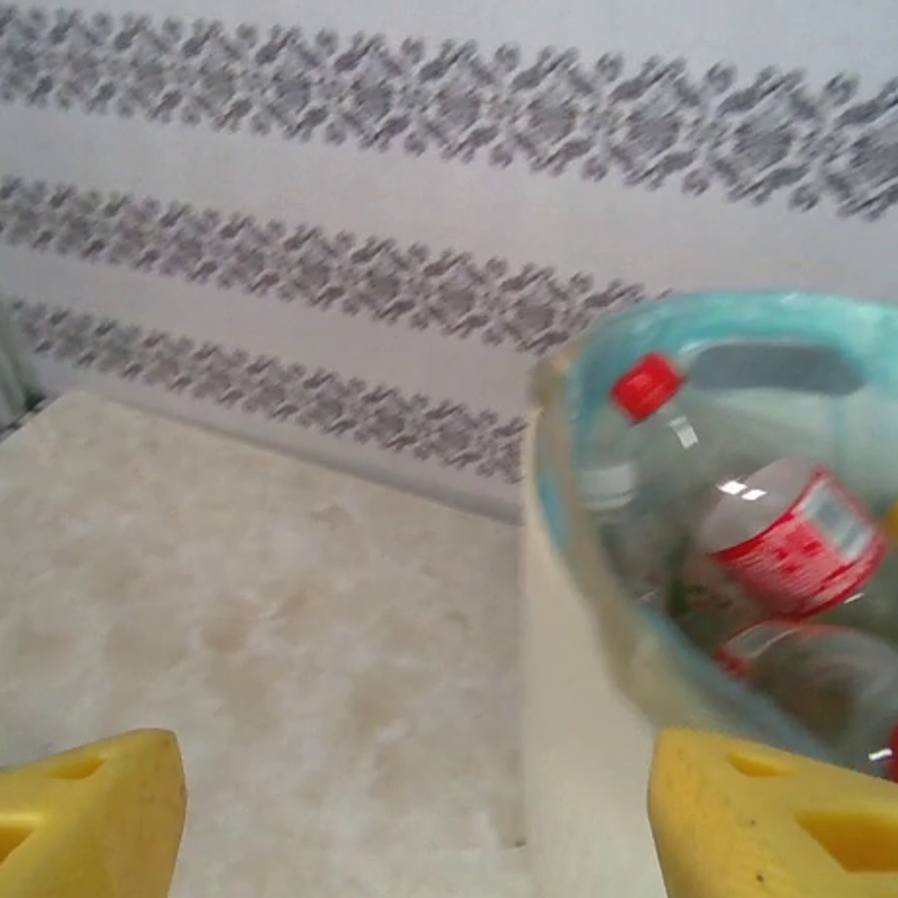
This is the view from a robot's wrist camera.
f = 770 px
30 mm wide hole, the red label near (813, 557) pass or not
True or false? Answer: False
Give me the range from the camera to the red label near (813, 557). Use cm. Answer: The depth is 31.8 cm.
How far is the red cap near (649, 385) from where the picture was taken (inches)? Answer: Somewhere near 13.3 in.
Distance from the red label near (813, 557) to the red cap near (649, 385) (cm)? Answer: Close to 9.9 cm.
